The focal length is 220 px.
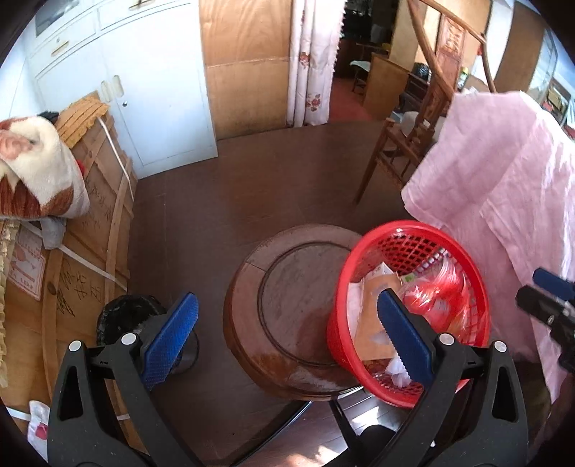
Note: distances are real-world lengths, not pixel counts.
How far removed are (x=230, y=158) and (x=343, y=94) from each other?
1640 mm

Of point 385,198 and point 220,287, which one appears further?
point 385,198

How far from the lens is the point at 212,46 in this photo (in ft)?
2.879

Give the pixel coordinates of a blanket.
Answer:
[33,169]

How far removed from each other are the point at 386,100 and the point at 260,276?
2.081m

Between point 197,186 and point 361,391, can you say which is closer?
point 361,391

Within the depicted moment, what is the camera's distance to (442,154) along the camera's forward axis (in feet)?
0.831

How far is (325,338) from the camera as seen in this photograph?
33.0 centimetres

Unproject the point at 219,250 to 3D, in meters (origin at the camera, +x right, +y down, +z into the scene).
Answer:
(-0.270, 0.081, 0.844)

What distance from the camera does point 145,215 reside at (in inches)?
35.47

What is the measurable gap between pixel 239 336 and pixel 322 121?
62.73 inches

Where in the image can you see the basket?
[363,259]

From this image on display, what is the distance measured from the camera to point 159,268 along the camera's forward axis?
0.770m

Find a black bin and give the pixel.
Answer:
[126, 315]

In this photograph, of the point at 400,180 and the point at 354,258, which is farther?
the point at 400,180

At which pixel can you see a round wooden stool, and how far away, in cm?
(295, 302), 36.1 cm

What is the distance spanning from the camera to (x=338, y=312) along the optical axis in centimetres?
17.6

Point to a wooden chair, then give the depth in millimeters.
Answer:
(403, 143), 607 millimeters

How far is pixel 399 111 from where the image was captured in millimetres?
1601

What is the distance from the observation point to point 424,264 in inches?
10.44

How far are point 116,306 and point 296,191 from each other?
0.890 meters

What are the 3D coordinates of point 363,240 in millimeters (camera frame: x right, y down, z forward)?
(77, 10, 218)
